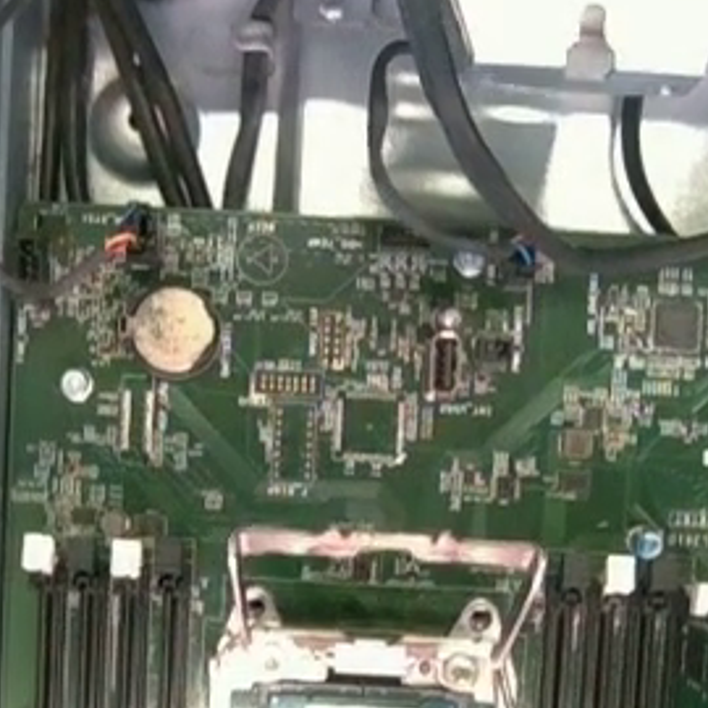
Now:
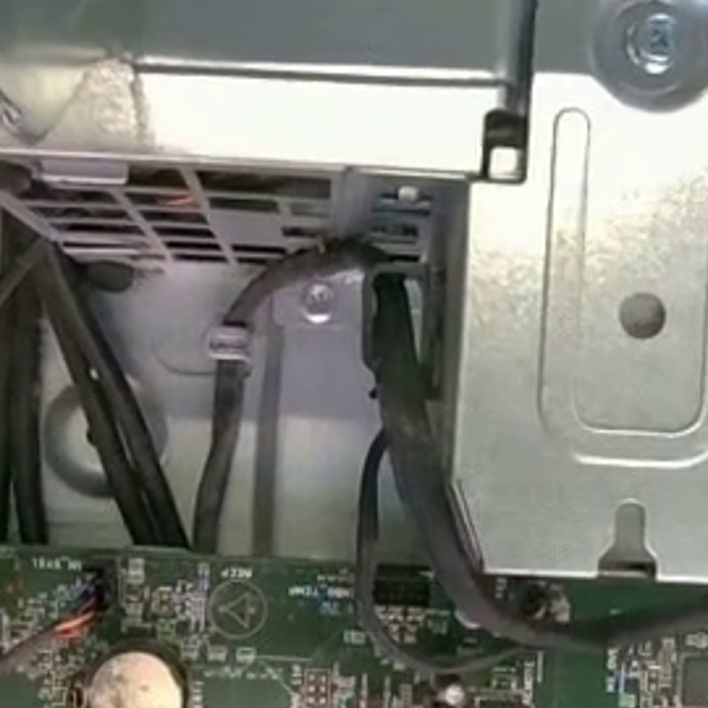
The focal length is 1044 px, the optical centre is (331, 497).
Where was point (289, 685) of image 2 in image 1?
[308, 326]
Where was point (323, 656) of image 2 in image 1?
[338, 300]
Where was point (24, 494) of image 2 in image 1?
[73, 168]
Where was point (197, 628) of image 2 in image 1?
[227, 276]
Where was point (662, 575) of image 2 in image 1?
[620, 63]
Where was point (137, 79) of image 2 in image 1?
out of view
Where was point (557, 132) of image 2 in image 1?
out of view
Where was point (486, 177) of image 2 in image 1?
out of view
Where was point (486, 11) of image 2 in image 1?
out of view
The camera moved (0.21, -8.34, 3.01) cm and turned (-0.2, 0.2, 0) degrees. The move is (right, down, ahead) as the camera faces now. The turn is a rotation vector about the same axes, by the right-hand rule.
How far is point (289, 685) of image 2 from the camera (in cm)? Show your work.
Match in image 1: (308, 326)
Lens distortion: small
Without the rotation = (308, 326) rotated by (0.2, -0.2, 0) degrees = (304, 322)
Parallax in y = 322 - 685 = -363 px
Pixels from centre = 322 - 497 = -175 px
Depth = (focal length * move down - pixels from centre * move ahead) / parallax = (1044 * (-8.34) - (-175) * 3.01) / (-363) = (-8706.96 - (-526.75)) / (-363) = -8180.21 / (-363) = 22.5 cm
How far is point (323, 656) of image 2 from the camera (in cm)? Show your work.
Match in image 1: (338, 300)
Lens distortion: small
Without the rotation = (338, 300) rotated by (0.2, -0.2, 0) degrees = (334, 296)
Parallax in y = 296 - 656 = -360 px
Pixels from centre = 296 - 497 = -201 px
Depth = (focal length * move down - pixels from centre * move ahead) / parallax = (1044 * (-8.34) - (-201) * 3.01) / (-360) = (-8706.96 - (-605.01)) / (-360) = -8101.95 / (-360) = 22.5 cm
